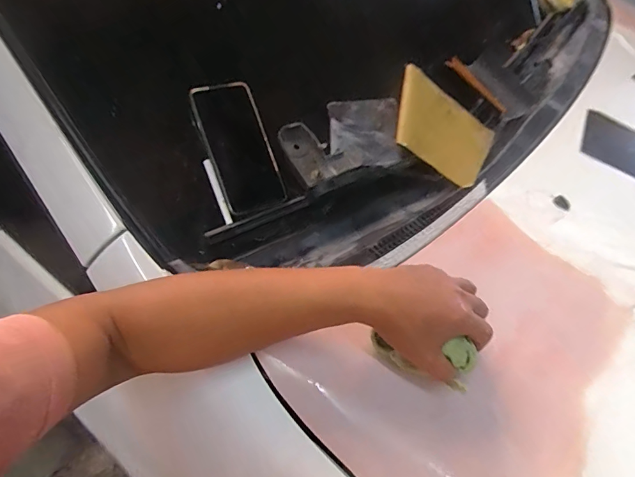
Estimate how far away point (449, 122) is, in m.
0.681
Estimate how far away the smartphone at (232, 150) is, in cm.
54.7
